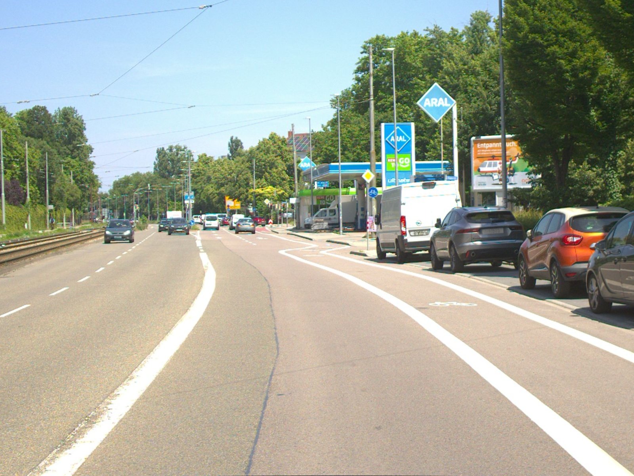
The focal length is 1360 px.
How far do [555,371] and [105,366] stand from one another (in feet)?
14.6

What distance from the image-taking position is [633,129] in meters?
38.4

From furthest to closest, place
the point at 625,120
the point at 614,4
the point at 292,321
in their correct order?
the point at 625,120 > the point at 614,4 > the point at 292,321

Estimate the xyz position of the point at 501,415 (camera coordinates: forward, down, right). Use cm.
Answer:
(1041, 135, 141)

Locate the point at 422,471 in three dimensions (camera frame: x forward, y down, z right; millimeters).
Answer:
(8199, 1398, 639)

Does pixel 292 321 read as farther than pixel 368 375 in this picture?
Yes

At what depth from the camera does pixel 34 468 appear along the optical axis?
809 centimetres

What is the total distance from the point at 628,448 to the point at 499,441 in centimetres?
86

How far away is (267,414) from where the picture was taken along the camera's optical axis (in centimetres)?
1032

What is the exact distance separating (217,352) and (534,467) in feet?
22.3

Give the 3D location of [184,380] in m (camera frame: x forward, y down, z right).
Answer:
(12.23, 1.28, -1.19)

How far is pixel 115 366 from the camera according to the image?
13.4m

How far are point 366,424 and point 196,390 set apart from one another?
2.25 meters

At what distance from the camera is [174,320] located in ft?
62.6

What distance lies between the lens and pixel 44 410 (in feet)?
34.2

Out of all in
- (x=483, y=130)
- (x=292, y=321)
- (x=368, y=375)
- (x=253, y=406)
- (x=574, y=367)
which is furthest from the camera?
(x=483, y=130)

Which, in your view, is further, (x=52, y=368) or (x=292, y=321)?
(x=292, y=321)

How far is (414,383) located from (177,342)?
4.12 meters

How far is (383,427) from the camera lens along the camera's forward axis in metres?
9.79

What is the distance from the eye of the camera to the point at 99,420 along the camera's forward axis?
33.2ft

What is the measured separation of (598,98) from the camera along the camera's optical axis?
37.5 m

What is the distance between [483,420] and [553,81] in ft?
91.9
